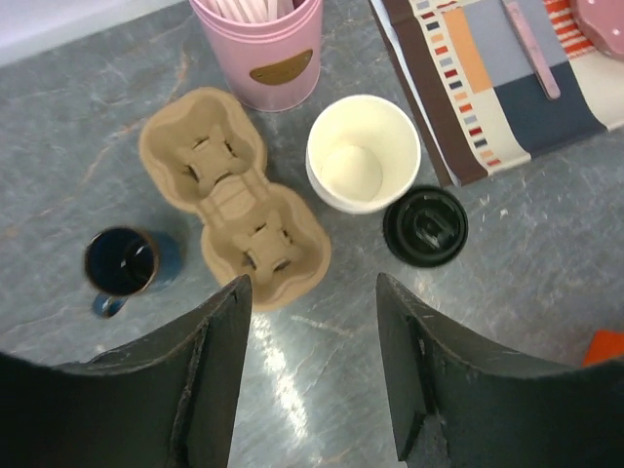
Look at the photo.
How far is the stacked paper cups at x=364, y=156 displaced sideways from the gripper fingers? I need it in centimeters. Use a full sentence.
The left/right gap between the gripper fingers and the stacked paper cups at x=364, y=156 measures 5.0 cm right.

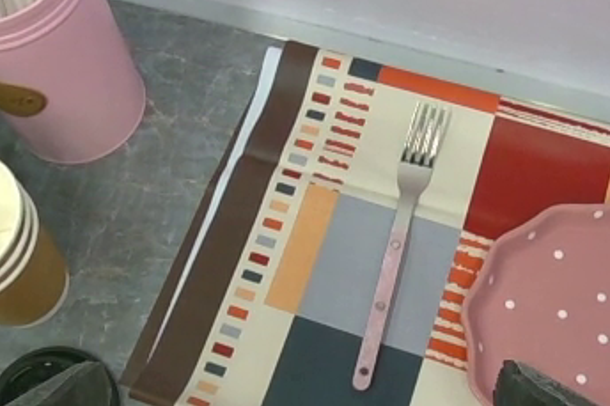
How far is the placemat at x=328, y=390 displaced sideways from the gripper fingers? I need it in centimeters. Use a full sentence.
The left/right gap between the gripper fingers and the placemat at x=328, y=390 measures 1.6 cm right.

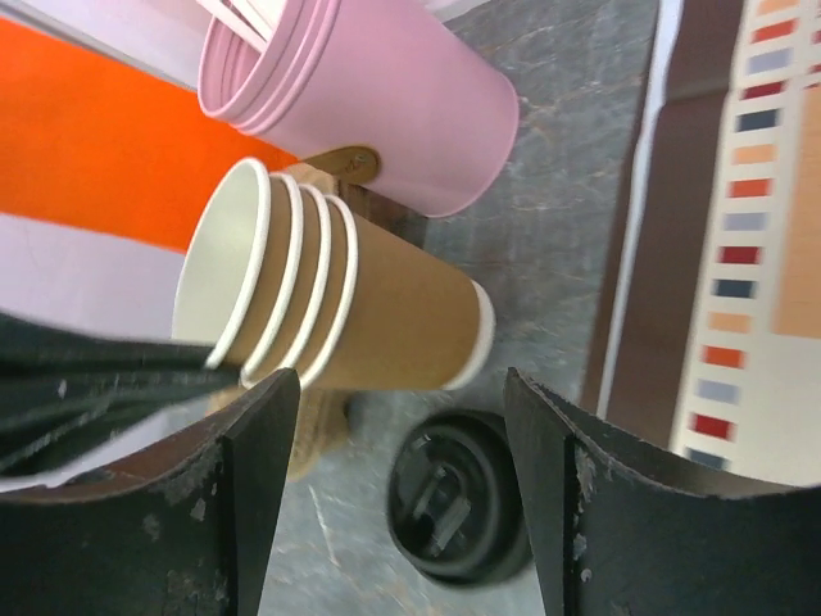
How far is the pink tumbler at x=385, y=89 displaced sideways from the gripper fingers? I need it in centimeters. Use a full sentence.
The left/right gap between the gripper fingers and the pink tumbler at x=385, y=89 measures 0.8 cm left.

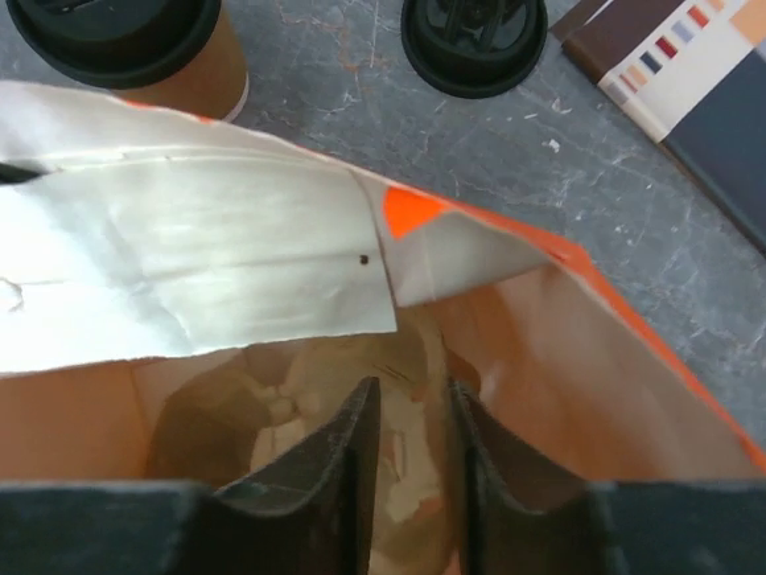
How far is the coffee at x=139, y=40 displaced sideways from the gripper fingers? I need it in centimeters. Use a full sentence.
The left/right gap between the gripper fingers and the coffee at x=139, y=40 measures 11.5 cm left.

